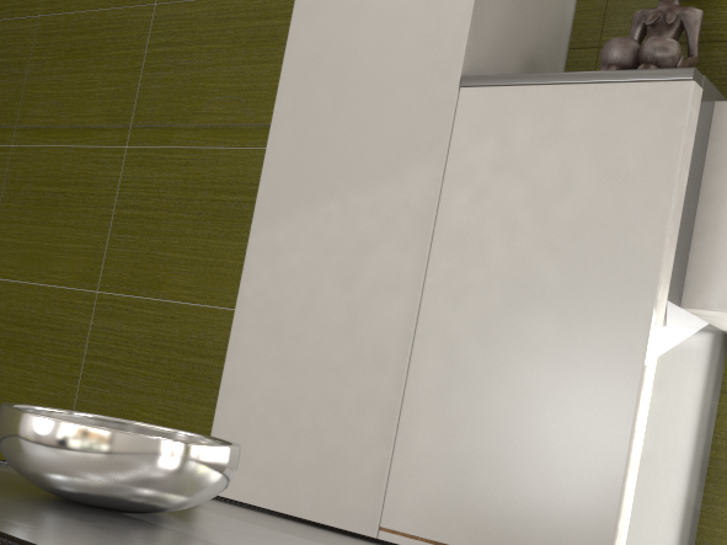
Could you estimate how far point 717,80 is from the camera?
262cm

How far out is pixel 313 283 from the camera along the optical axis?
2.59m

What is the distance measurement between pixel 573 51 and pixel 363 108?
62cm

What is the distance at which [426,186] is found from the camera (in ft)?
8.09

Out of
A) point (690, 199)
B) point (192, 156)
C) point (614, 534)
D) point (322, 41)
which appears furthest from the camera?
point (192, 156)

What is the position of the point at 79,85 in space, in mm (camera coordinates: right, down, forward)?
(-837, -549, 3251)

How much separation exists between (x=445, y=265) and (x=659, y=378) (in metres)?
0.52

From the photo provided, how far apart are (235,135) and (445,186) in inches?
26.4

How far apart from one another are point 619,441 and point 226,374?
103 centimetres

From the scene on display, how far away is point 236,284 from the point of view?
2.73 m

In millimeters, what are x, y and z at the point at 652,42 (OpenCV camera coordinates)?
(633, -502, 2431)

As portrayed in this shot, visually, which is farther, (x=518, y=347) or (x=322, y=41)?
(x=322, y=41)

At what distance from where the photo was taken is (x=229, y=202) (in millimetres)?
2802

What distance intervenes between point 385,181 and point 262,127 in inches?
16.9

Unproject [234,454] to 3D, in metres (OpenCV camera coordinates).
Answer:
(-0.16, 0.23, 1.38)

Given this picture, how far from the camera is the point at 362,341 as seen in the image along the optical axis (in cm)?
248

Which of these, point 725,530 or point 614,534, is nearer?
point 614,534

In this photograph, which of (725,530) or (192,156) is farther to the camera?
(192,156)

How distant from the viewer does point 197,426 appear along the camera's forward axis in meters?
2.71

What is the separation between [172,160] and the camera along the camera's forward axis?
2.95 meters

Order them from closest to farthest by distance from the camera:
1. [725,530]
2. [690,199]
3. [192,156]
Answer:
[690,199]
[725,530]
[192,156]

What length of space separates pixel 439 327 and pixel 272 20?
99 centimetres

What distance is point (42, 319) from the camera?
10.3ft
